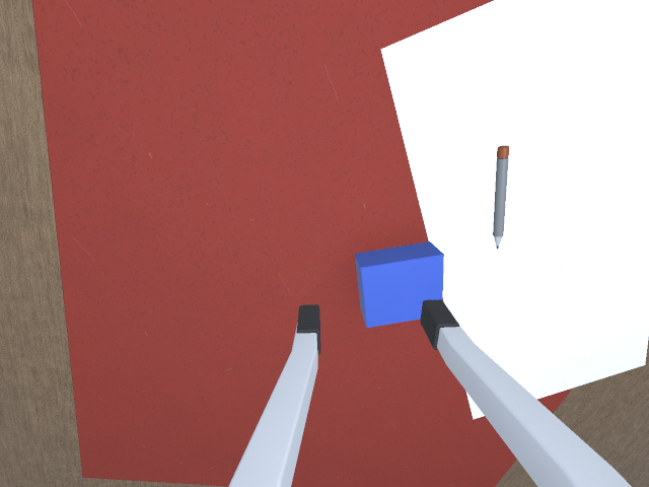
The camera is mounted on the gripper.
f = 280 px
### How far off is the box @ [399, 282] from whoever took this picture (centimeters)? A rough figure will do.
27

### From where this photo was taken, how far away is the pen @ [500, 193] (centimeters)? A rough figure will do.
26

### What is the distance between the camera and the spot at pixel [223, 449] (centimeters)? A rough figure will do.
39

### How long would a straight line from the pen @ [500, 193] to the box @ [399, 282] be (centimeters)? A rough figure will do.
13

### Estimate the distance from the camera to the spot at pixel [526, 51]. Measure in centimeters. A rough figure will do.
23

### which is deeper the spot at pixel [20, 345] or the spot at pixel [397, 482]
spot at pixel [20, 345]

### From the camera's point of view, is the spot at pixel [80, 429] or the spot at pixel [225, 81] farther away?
spot at pixel [80, 429]

